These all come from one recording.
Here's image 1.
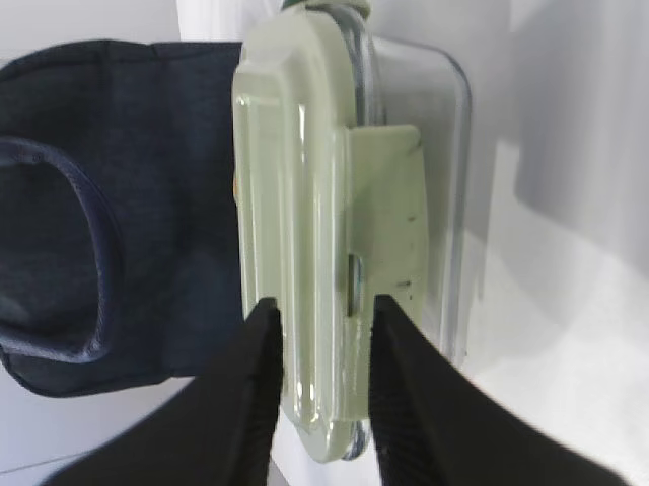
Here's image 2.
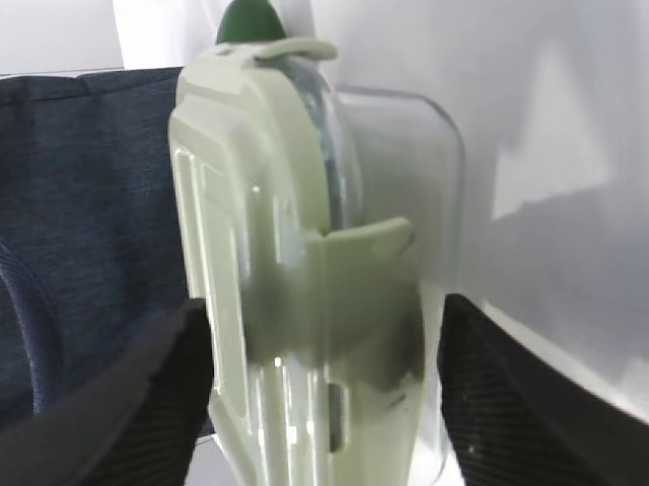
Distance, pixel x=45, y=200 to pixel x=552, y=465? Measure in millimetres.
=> 279 mm.
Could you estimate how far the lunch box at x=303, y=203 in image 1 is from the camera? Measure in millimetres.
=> 140 mm.
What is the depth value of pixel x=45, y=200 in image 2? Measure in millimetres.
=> 273 mm.
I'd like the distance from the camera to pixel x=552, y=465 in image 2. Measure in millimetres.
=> 66 mm.
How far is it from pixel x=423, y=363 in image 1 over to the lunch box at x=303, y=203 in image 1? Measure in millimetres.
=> 65 mm.
